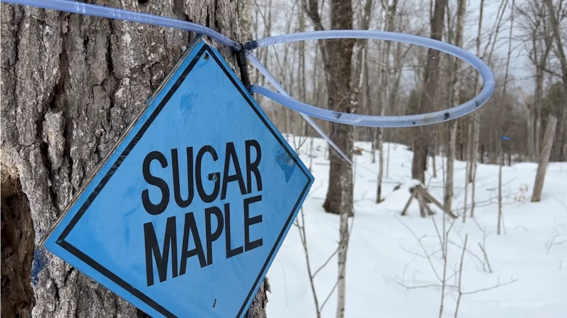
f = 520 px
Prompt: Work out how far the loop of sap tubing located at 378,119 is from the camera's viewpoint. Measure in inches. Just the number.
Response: 19.8

